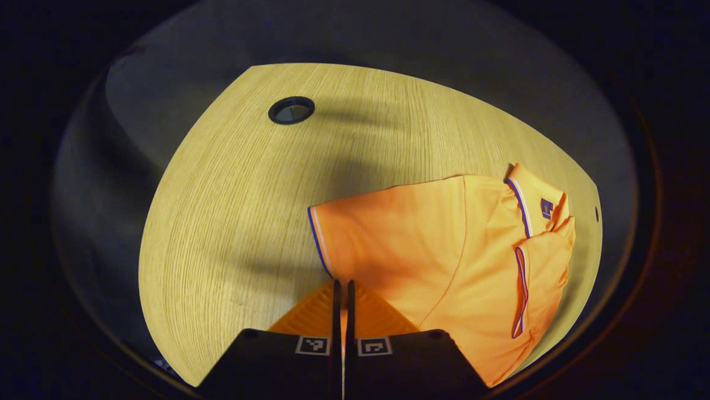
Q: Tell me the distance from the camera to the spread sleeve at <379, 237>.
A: 17 cm
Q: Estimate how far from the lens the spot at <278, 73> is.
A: 26 cm
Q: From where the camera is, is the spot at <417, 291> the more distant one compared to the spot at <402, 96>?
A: No
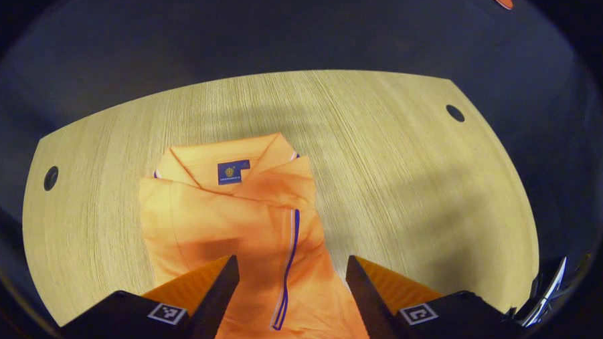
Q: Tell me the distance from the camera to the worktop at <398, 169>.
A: 27 cm
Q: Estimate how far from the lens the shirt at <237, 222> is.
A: 22 cm
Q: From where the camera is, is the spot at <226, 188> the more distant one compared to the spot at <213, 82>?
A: No
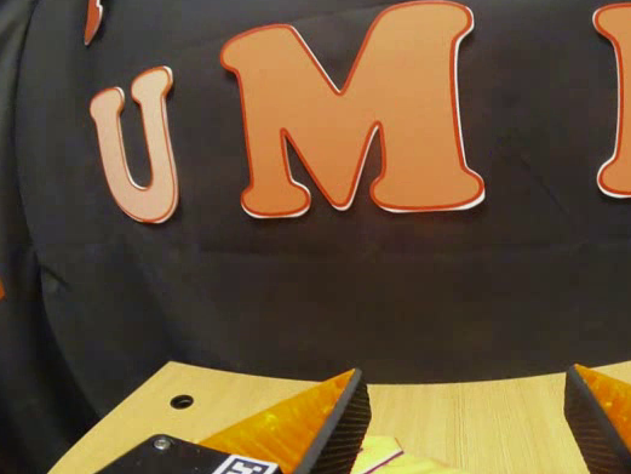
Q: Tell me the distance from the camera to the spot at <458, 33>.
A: 39 cm
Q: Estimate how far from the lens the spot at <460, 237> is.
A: 50 cm
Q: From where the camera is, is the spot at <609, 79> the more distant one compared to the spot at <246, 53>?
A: No
